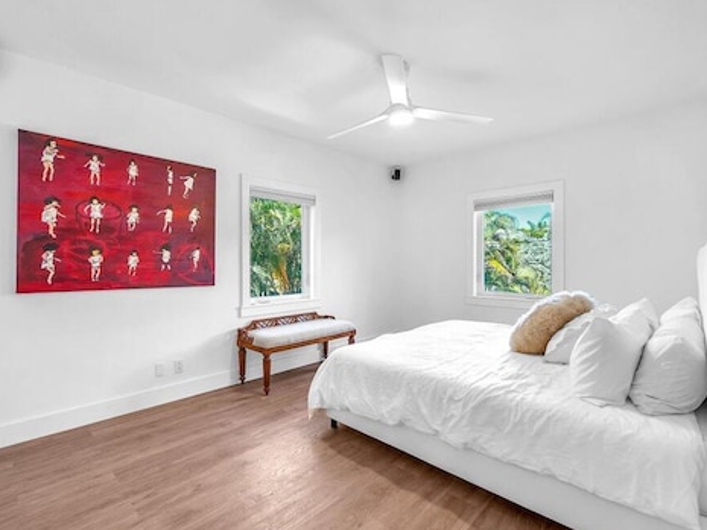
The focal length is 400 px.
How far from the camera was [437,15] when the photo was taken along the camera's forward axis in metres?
2.15

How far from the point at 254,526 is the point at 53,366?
6.14 ft

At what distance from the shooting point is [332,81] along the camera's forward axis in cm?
287

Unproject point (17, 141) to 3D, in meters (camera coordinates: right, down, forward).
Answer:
(-2.18, -0.80, 2.41)

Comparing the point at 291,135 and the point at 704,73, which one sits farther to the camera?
the point at 291,135

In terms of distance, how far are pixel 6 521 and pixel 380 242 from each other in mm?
4283

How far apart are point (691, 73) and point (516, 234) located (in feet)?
6.43

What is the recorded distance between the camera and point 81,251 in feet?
8.73

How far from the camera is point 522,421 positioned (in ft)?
6.12

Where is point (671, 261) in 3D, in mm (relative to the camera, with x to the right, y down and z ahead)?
(2672, -30, 3556)

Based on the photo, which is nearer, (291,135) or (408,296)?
(291,135)

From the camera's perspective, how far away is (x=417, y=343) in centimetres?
282

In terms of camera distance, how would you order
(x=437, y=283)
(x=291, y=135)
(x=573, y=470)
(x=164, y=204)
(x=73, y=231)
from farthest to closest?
(x=437, y=283) → (x=291, y=135) → (x=164, y=204) → (x=73, y=231) → (x=573, y=470)

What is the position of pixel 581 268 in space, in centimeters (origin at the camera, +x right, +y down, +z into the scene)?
(218, 2, 399)

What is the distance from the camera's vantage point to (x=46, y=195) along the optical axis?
250 cm

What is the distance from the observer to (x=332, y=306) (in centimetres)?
465

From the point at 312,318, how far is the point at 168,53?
2767 millimetres

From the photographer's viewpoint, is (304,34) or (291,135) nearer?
(304,34)

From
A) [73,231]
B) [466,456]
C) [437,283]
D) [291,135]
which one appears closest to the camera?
[466,456]

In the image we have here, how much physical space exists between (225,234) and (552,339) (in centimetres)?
271

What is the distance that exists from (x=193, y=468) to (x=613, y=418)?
2125 mm

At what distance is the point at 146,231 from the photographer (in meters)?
3.00

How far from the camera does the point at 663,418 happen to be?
5.56 feet
